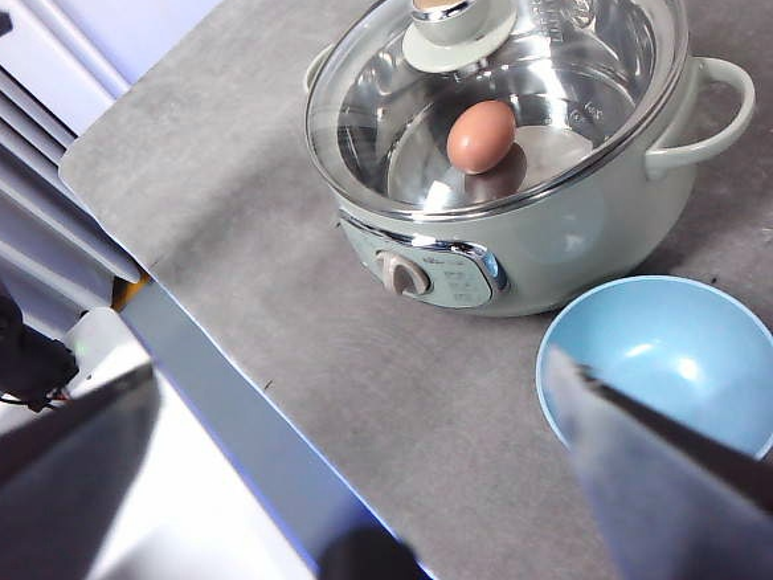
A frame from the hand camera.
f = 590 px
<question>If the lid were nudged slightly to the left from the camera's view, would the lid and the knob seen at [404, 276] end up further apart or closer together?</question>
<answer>closer together</answer>
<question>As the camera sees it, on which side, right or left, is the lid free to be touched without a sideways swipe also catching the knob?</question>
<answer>right</answer>
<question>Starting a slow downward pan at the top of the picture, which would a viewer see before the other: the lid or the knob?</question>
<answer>the lid</answer>
